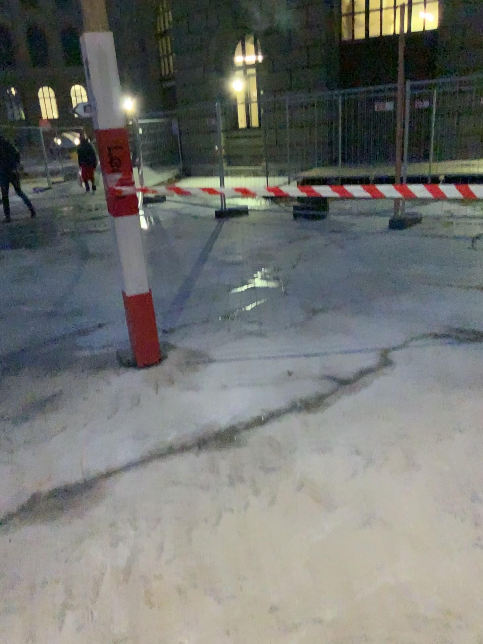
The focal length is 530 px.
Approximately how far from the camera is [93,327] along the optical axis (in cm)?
435

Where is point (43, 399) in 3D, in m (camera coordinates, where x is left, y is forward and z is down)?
(1.19, 3.21, 0.51)

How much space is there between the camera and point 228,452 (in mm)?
2607

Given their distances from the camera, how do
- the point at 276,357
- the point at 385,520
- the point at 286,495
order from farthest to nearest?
the point at 276,357 → the point at 286,495 → the point at 385,520

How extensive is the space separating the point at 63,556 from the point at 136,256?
6.21ft

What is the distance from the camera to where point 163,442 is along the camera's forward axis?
106 inches

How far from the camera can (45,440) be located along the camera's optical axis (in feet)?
9.16

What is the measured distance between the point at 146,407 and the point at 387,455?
1357 mm

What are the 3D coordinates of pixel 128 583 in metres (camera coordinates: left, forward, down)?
(0.39, 1.86, 0.93)

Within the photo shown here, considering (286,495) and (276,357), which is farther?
(276,357)

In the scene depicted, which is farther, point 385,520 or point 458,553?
point 385,520

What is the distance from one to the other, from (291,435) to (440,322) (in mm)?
2002

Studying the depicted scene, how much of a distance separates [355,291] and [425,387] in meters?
1.97

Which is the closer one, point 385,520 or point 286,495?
point 385,520

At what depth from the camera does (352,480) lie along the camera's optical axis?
235 centimetres

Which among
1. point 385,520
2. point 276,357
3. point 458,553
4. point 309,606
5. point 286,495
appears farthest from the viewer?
point 276,357

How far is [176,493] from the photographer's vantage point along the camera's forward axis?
2.34 metres

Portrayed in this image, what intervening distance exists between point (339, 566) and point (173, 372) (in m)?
1.88

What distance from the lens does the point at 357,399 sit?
305 centimetres

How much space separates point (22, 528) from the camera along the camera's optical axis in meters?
2.17

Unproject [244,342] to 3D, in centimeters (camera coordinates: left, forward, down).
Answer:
(-3, 397, 20)

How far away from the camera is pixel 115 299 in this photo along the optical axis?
4.98 metres

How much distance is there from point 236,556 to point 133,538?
417 millimetres
